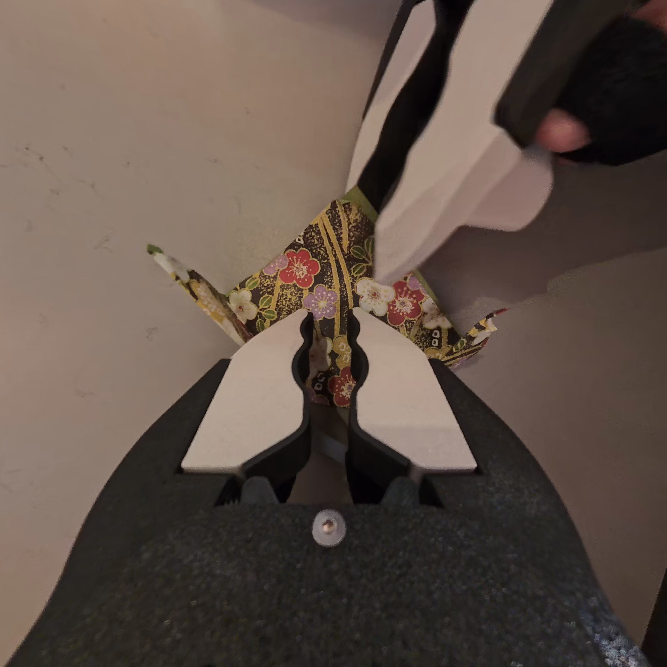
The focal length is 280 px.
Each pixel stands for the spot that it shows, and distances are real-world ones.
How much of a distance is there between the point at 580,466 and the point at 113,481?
188mm

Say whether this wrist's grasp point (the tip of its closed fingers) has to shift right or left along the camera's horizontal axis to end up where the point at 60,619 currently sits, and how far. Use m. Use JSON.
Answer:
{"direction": "left", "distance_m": 0.040}

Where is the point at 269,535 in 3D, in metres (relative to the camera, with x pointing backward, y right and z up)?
(-0.048, -0.011, -0.035)

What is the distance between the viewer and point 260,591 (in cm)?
4.2

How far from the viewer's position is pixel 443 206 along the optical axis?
8.4 cm

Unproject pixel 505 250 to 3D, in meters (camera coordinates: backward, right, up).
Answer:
(-0.149, 0.091, 0.044)

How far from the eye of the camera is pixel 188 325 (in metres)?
0.149

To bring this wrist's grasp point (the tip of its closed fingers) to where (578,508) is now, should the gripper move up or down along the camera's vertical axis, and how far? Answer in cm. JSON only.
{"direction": "down", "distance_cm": 9.5}

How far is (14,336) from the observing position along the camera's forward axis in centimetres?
14.9

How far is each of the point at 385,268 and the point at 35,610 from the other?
0.230 meters

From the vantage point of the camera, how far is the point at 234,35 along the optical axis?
16.4 cm

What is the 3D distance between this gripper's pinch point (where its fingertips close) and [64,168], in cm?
17.3

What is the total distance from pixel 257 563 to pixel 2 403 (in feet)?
0.624

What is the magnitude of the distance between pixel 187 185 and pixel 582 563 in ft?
0.672

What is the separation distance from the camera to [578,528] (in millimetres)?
134

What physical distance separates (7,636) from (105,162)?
9.68 inches

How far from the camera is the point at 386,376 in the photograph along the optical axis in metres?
0.087

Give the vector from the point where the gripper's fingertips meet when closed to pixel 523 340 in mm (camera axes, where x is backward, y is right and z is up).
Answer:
(-1, 99, -14)

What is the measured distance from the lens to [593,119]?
3.12 inches

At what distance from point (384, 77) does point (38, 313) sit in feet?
0.677

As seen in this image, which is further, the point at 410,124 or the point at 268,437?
the point at 410,124

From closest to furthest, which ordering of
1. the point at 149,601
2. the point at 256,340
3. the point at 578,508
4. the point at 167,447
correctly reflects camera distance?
the point at 149,601 < the point at 167,447 < the point at 256,340 < the point at 578,508

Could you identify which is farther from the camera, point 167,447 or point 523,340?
point 523,340

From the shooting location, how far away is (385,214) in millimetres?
97

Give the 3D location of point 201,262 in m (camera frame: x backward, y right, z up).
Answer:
(-0.152, -0.072, 0.039)

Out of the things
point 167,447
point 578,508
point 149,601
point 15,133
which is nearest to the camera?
point 149,601

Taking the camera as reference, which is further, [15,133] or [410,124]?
[15,133]
